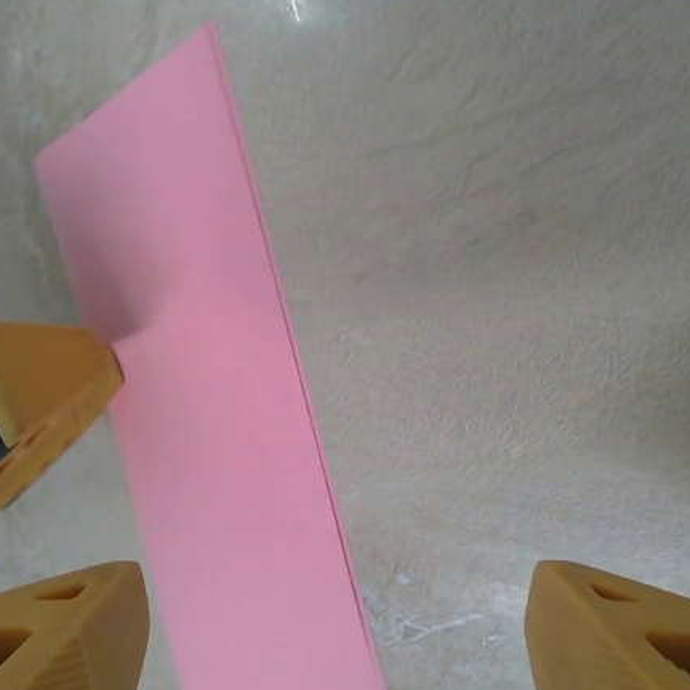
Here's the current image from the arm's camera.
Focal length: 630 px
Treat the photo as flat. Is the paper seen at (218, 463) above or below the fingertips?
Above.
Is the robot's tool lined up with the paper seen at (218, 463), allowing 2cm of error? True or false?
False.
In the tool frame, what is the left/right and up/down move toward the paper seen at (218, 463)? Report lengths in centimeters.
3.7 left and 4.1 down
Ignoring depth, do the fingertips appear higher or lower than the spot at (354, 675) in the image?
Higher.
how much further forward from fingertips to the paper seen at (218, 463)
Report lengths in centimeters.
8.9
